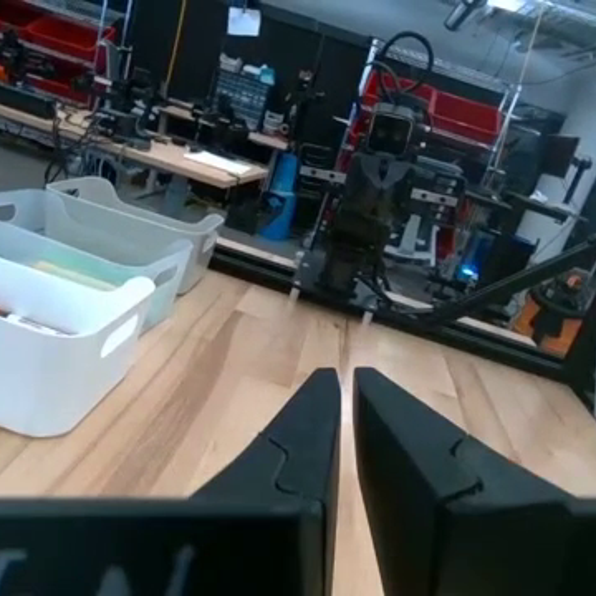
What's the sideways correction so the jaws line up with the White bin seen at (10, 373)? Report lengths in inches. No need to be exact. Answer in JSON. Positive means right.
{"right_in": -8}

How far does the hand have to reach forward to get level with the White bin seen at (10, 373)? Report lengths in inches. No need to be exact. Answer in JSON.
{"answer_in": 8}

